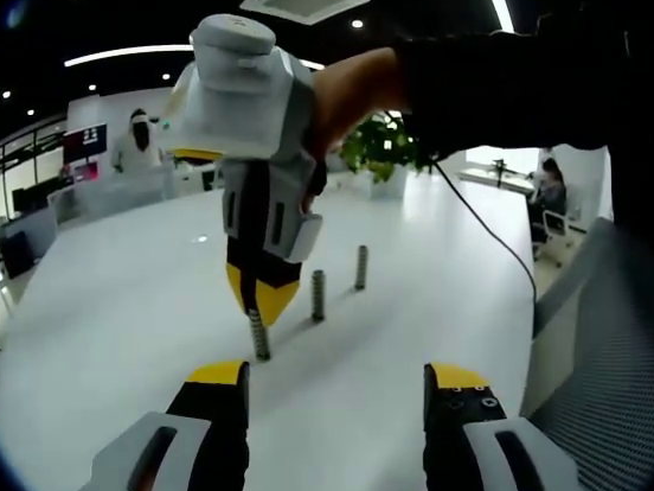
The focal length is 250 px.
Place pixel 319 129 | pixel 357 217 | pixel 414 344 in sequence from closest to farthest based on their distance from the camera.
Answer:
pixel 319 129 < pixel 414 344 < pixel 357 217

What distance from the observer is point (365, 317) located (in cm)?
27.2

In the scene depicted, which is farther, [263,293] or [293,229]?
[263,293]

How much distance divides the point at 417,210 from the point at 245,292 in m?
0.667

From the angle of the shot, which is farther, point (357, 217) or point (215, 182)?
point (215, 182)

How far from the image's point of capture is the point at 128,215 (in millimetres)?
742

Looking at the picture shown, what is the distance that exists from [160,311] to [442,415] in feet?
1.056

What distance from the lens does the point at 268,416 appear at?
0.154 m

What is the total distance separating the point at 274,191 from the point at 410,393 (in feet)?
0.607

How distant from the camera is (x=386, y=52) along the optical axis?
0.130 m

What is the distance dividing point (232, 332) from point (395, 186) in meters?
0.765

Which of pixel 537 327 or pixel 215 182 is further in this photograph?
pixel 215 182

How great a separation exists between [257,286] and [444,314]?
0.218 meters

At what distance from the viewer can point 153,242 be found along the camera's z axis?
0.482 m

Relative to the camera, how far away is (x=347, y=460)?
0.121 metres

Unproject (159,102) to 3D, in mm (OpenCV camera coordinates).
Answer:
(-3126, -2599, 3297)

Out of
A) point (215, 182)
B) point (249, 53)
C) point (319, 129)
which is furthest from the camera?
point (215, 182)

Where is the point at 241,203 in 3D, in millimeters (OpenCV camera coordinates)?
(-62, -30, 172)

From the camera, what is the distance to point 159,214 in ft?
2.398

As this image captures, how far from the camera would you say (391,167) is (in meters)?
0.806

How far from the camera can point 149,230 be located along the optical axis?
563 mm

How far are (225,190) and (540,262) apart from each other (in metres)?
3.317

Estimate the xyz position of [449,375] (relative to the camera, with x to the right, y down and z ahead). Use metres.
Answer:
(0.052, 0.056, 0.088)
